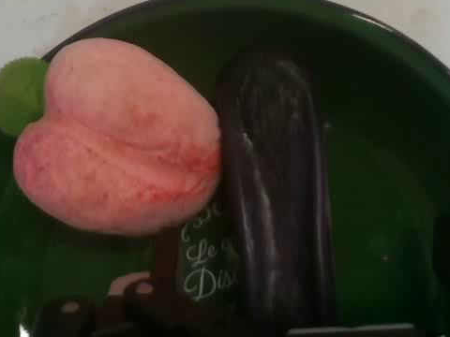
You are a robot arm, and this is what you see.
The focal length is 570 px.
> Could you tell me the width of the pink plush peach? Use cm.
6.5 cm
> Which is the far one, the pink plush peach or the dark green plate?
The dark green plate
